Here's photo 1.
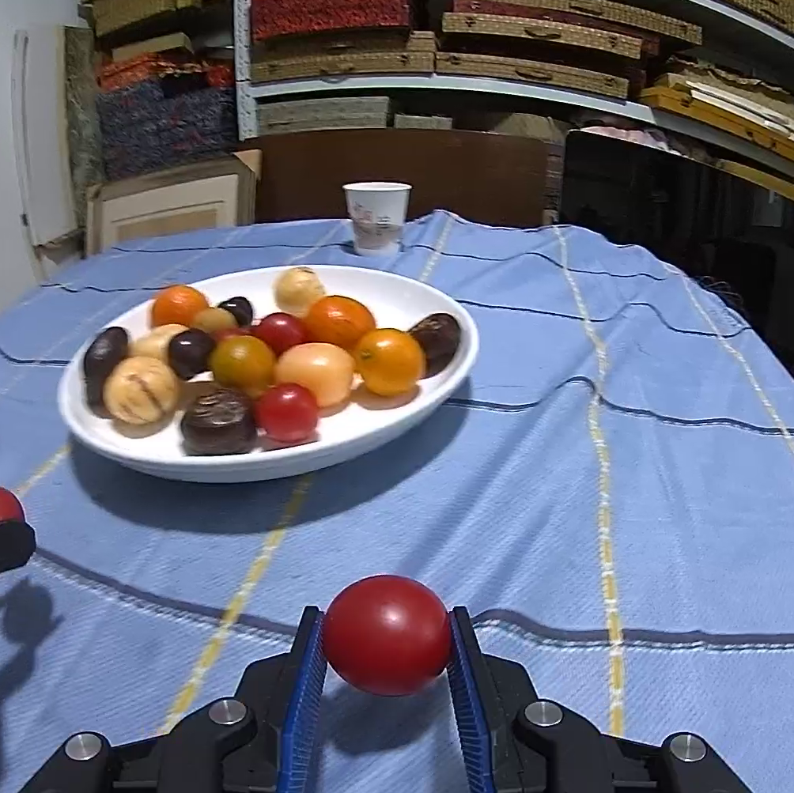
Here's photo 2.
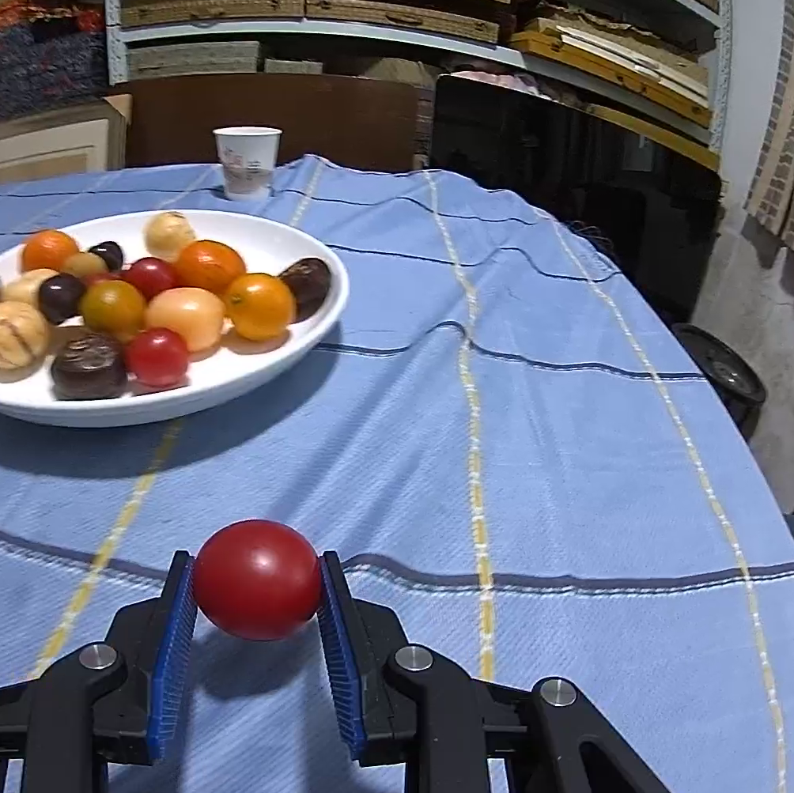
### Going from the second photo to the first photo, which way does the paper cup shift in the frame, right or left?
Right

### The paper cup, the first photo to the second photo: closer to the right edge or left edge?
Left edge

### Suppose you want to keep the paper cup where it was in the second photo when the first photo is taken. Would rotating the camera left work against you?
Yes

